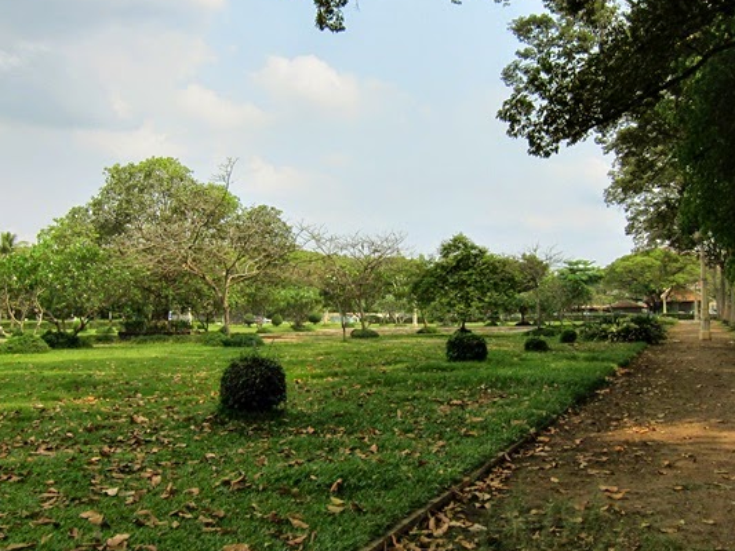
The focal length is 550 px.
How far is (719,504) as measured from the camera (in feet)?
14.7

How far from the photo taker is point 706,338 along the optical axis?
24.7 metres

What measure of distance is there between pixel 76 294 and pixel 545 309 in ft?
99.4

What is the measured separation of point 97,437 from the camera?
21.0 ft

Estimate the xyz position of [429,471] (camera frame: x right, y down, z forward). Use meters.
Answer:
(0.56, 1.78, 5.07)

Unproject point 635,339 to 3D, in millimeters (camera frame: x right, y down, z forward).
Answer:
(11232, 2688, 23373)

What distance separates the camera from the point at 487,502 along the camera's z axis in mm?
4649

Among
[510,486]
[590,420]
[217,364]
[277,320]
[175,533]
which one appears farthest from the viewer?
[277,320]

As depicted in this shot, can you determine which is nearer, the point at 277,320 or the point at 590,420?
the point at 590,420

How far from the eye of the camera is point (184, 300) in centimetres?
2995

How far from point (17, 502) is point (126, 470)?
100 cm

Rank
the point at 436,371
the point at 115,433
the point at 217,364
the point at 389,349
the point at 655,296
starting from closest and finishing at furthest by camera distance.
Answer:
the point at 115,433, the point at 436,371, the point at 217,364, the point at 389,349, the point at 655,296

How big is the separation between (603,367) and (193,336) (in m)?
19.7

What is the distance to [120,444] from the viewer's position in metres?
6.08

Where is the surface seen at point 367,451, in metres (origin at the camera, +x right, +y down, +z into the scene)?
(0.00, 1.81, 5.77)

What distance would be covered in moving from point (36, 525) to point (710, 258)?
28.6m

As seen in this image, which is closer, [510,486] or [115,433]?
[510,486]

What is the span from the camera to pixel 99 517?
3.84m

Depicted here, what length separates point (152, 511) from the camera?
4.02 m

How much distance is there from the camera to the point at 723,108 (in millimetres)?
8197

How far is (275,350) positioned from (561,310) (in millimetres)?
24191

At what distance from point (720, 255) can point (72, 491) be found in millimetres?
23040
